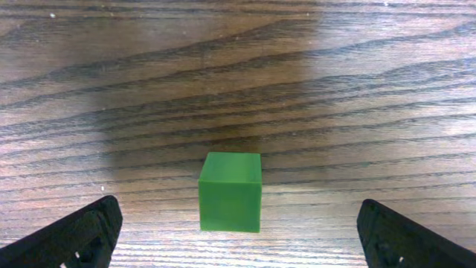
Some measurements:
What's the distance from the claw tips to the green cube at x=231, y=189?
I'd put it at 11 millimetres.

